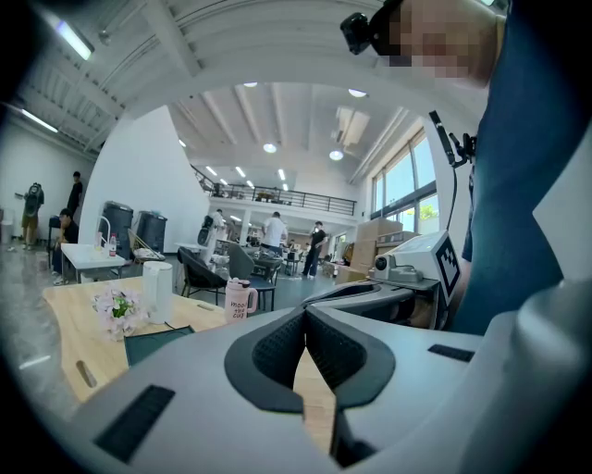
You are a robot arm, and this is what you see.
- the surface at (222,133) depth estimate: 4.60 metres.
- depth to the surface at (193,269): 1.06 metres.
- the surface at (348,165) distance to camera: 5.76 metres.
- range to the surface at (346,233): 6.24 metres.
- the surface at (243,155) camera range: 5.33 metres.
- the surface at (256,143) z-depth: 5.23 metres.
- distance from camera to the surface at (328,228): 6.34 metres.
